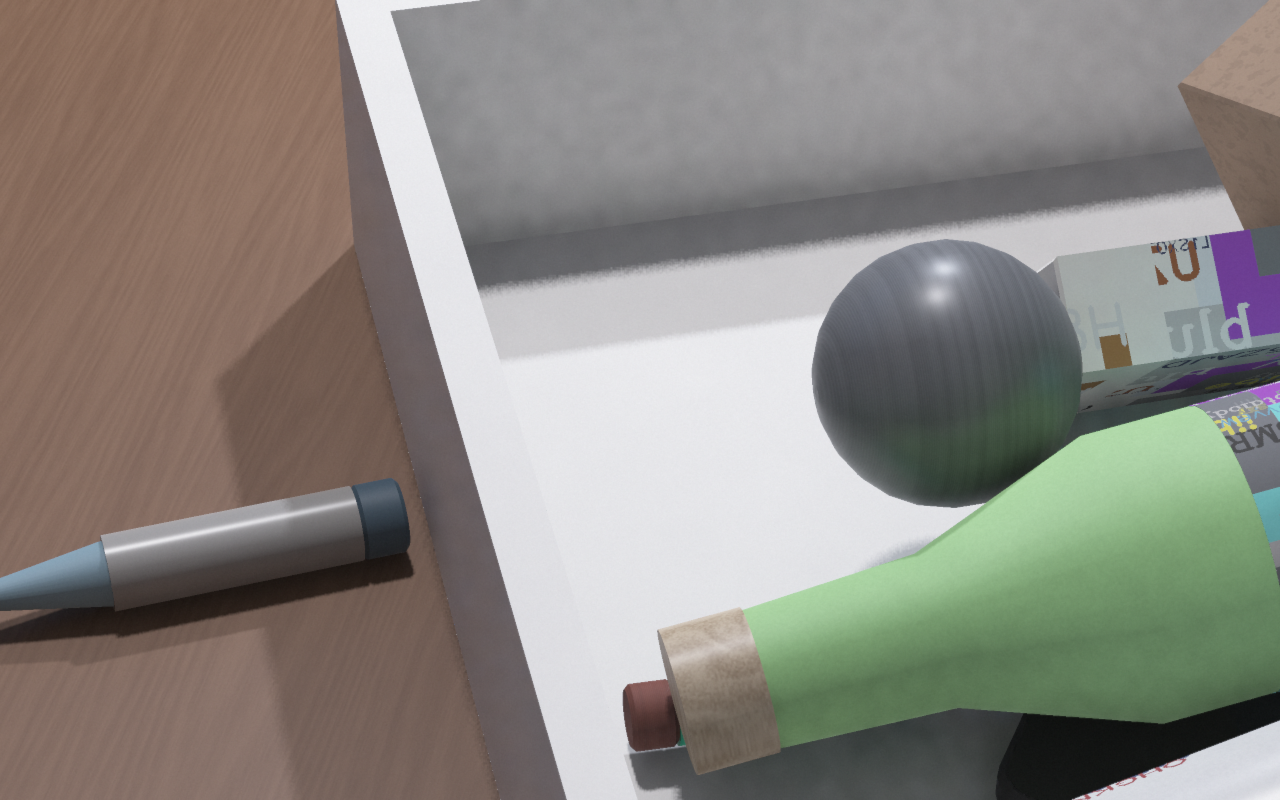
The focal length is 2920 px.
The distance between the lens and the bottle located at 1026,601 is 565 millimeters.
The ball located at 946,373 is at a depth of 589 millimeters.
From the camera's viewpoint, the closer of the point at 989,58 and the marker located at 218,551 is the marker located at 218,551.
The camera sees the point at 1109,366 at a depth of 623 millimeters.
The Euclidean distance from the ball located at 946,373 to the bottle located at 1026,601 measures 52 millimeters.
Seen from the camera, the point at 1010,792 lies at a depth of 589 millimeters.
